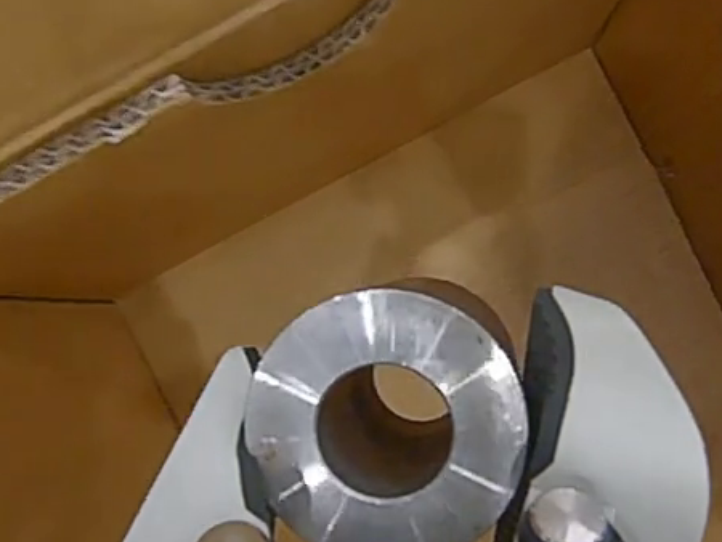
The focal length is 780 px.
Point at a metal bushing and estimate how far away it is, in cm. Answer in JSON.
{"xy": [305, 483], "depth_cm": 10.3}
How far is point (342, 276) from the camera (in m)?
0.312
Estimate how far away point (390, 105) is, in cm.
24.5
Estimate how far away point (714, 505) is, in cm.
31.2
